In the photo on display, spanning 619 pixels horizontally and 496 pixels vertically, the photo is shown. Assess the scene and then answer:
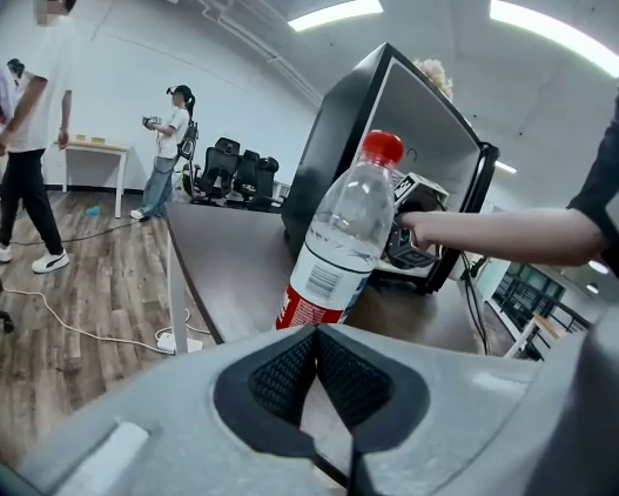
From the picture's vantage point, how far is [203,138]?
7.851 feet

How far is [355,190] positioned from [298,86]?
13.303 ft

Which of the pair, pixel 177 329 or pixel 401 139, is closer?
pixel 401 139

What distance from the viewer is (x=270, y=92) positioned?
2.551m

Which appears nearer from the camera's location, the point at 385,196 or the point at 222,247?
the point at 385,196

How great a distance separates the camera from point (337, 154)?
0.948 ft

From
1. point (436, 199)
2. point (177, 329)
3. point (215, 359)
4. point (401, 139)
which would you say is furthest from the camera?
point (177, 329)

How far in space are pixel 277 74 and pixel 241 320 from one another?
400.0cm

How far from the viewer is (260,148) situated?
2974 millimetres

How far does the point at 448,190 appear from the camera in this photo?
0.437 m

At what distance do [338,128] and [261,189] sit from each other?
6.936 feet

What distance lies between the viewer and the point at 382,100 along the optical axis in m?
0.335

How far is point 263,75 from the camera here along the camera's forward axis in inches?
91.70

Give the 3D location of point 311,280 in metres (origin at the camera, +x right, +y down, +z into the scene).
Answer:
(0.002, 0.024, 0.131)

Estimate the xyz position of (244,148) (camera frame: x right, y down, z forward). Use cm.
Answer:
(-117.8, -177.1, 283.5)

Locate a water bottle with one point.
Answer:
[347, 232]

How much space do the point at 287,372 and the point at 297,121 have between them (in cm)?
396.2

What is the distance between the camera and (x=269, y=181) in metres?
2.240
